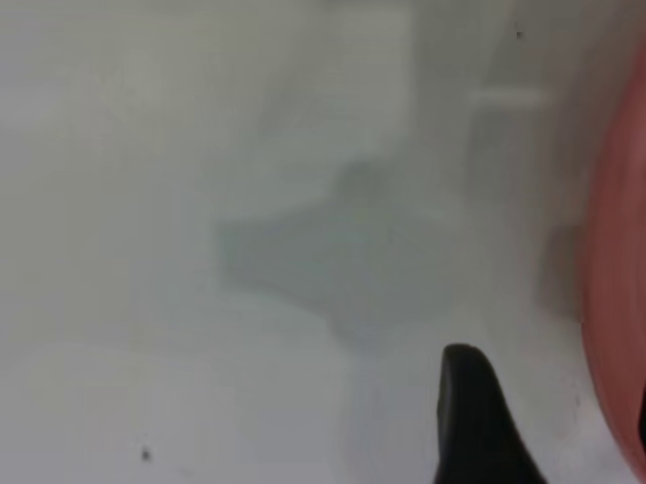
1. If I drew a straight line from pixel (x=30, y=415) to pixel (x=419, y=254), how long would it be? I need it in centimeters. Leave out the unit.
14.5
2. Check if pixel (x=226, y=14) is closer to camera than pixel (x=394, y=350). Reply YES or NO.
YES.
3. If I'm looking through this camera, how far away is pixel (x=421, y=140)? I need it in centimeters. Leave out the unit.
16.5
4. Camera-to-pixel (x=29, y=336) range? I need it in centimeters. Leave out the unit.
20.3
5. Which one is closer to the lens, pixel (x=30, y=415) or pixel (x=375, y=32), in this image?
pixel (x=375, y=32)
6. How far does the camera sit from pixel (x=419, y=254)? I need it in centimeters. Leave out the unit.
17.6
